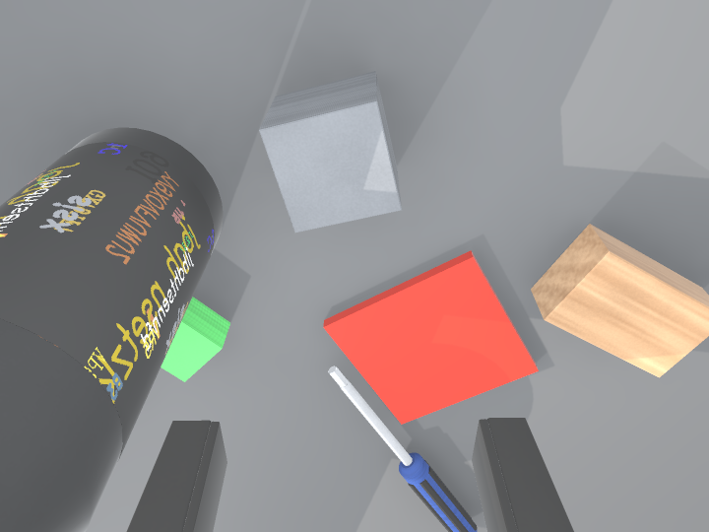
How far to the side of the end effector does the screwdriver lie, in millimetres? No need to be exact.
32 to the right
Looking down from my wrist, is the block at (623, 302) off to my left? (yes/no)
No
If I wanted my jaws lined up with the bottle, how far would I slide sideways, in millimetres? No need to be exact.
58 to the left
